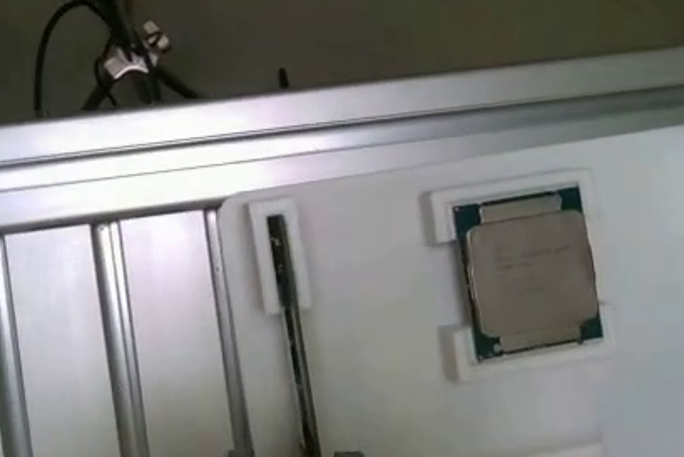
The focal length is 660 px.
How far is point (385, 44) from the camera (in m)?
1.106
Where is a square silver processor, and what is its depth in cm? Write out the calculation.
Pixel: (529, 260)
Edge pixels: (521, 202), (542, 345)
Span in pixels = sqrt((542 - 521)^2 + (345 - 202)^2) = 145 px
Real span ≈ 4.8 cm
Depth = focal length * real span / span in pixels = 660 * 4.8 / 145 = 21.8 cm
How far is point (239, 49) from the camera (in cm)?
108.7
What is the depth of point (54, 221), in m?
0.228
